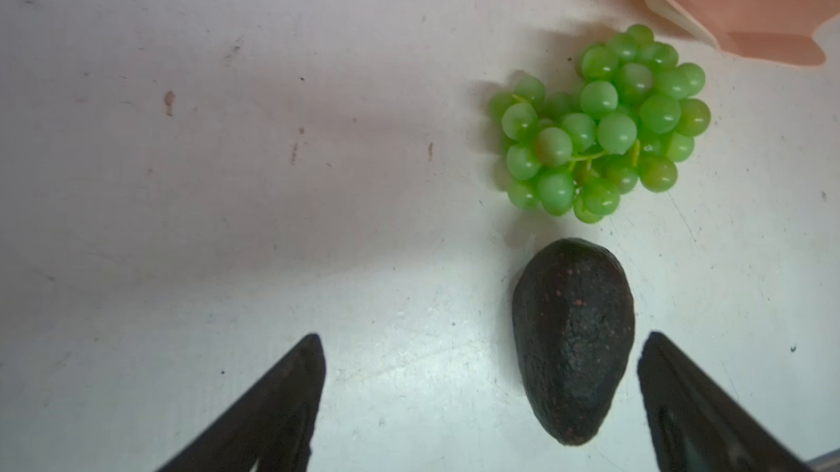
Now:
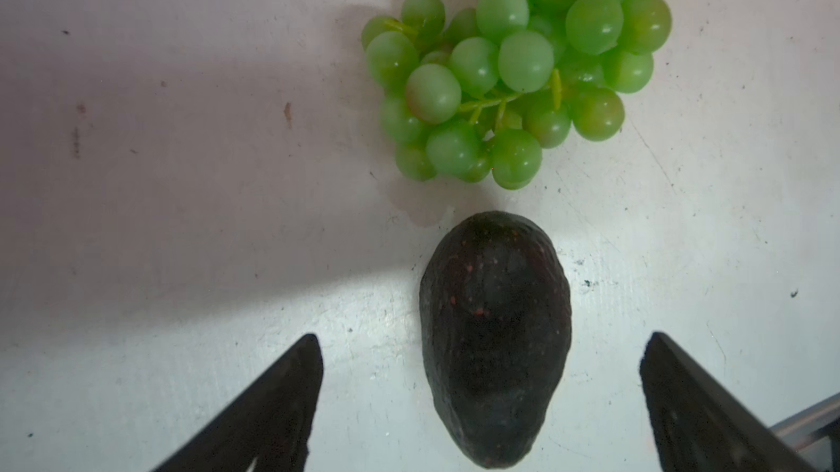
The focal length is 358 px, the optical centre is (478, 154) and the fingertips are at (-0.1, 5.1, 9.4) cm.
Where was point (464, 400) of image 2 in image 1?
[560, 372]
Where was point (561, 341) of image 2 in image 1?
[630, 335]
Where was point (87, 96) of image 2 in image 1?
[306, 122]
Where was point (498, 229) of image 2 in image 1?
[586, 248]
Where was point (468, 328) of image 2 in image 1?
[570, 314]
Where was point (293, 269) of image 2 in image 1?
[420, 268]
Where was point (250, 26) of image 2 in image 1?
[413, 87]
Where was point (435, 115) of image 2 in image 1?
[554, 161]
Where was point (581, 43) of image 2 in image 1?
[652, 125]
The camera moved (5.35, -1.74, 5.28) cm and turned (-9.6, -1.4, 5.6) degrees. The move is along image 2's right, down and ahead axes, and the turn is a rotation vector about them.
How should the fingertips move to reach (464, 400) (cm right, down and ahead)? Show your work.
Match in image 1: (560, 372)
Lens distortion: small
With the camera's turn undone = (560, 372) rotated by (9.6, 1.4, -5.6) degrees = (579, 289)
Disparity in x = 579 - 464 = 115 px
Pixels from centre = 579 - 478 = 101 px
Depth = (focal length × move right - pixels from centre × move ahead) / disparity = (358 × 5.35 - 101 × 5.28) / 115 = (1915.3 - 533.28) / 115 = 1382.02 / 115 = 12.0 cm
Right of the camera ≈ -0.5 cm
Down from the camera ≈ 7.7 cm
From the fingertips = (right, down, depth) - fingertips = (-0.5, 7.7, 12.0) - (-0.1, 5.1, 9.4) = (-0.4, 2.6, 2.6) cm
Between the fingers? no
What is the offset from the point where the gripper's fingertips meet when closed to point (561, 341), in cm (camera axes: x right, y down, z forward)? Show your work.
Match in image 1: (630, 335)
Lens distortion: small
With the camera's turn undone = (630, 335) rotated by (9.6, 1.4, -5.6) degrees = (644, 252)
Disparity in y = 252 - 341 = -89 px
Pixels from centre = 252 - 154 = 98 px
Depth = (focal length × move down - pixels from centre × move ahead) / disparity = (358 × (-1.74) - 98 × 5.28) / (-89) = (-622.92 - 517.44) / (-89) = -1140.36 / (-89) = 12.8 cm
Right of the camera ≈ 2.9 cm
Down from the camera ≈ 6.3 cm
From the fingertips = (right, down, depth) - fingertips = (2.9, 6.3, 12.8) - (-0.1, 5.1, 9.4) = (3.0, 1.2, 3.4) cm
Between the fingers? no
